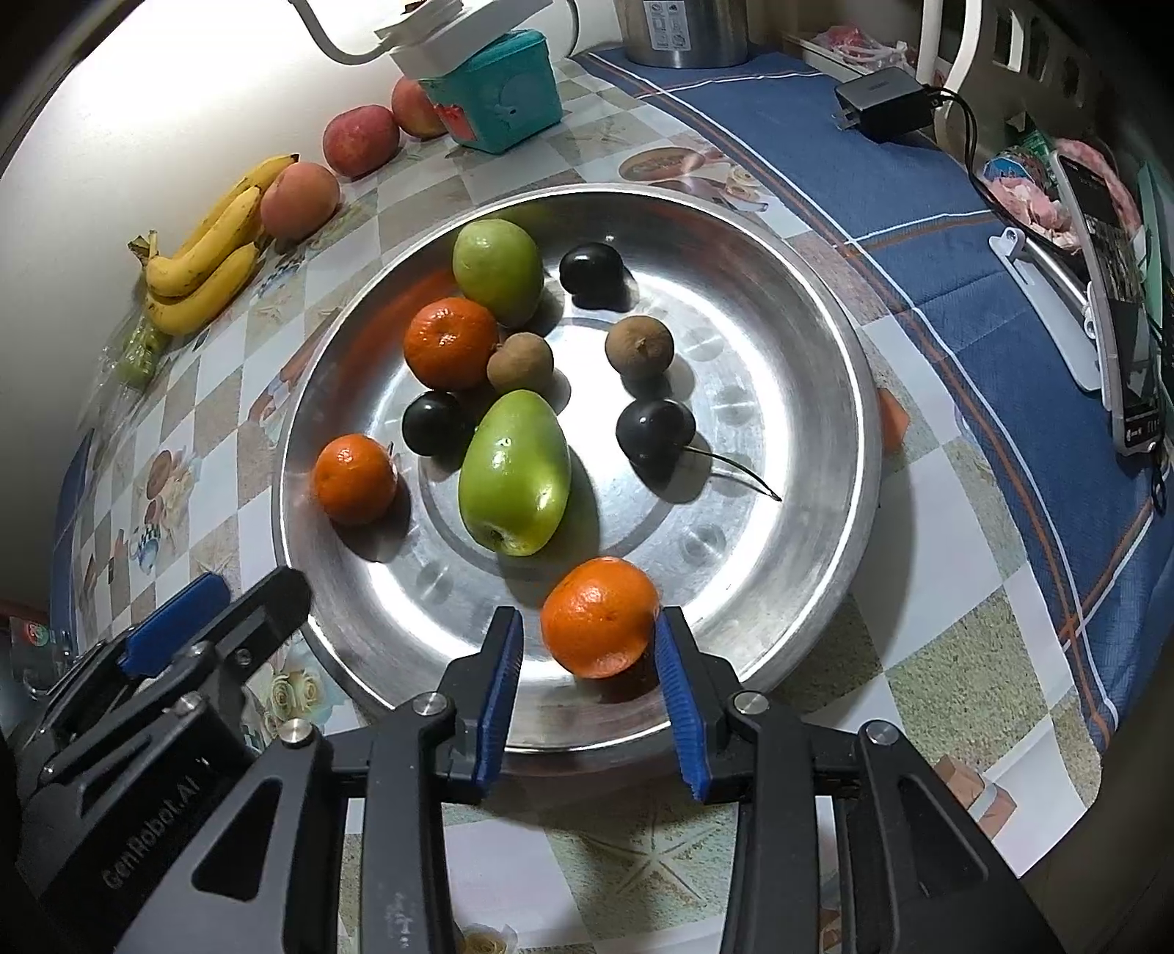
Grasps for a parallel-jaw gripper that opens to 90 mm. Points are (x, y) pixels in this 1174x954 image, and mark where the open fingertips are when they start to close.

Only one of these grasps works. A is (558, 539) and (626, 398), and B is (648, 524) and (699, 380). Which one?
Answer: B

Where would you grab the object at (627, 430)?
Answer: [[619, 404], [691, 482]]

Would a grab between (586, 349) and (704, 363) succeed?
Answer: Yes

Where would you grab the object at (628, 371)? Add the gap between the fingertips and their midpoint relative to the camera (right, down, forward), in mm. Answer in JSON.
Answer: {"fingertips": [[585, 371], [703, 352]], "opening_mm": 47, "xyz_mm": [23, -56, 168]}

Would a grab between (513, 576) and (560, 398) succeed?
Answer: Yes

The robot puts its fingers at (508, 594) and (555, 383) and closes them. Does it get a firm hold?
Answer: Yes

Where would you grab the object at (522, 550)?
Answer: [[501, 576], [547, 396]]

